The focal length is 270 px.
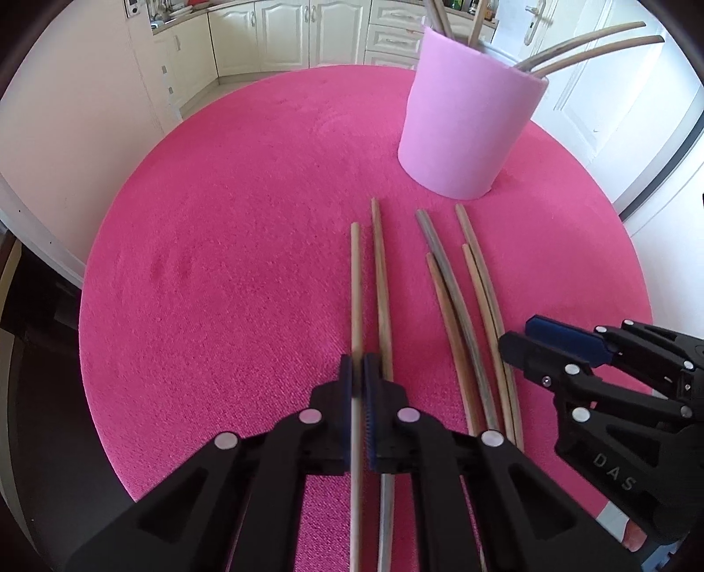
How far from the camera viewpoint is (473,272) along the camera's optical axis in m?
0.163

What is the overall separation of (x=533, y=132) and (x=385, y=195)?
0.880 feet

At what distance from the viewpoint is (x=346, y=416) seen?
3.26 inches

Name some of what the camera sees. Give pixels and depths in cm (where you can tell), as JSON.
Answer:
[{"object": "white door", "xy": [606, 83]}, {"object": "pink tablecloth", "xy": [246, 247], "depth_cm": 16.7}]

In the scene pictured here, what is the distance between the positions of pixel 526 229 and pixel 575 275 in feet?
0.206

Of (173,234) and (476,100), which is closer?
(476,100)

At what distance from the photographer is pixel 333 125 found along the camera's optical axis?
8.70 inches

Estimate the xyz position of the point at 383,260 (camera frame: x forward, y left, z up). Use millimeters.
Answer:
(164, -18, 22)

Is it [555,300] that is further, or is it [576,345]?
[555,300]

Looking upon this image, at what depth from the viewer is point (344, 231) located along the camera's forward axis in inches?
6.89

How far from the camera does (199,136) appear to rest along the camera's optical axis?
0.695ft

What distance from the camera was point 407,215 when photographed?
18.3 cm

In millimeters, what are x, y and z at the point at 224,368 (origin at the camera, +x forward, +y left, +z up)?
(136, 71, -41)

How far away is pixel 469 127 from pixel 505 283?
0.346ft

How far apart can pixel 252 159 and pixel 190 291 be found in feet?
0.405

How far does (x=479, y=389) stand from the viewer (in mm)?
136

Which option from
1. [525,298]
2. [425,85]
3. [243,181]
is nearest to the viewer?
[425,85]

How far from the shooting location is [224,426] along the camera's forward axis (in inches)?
4.84
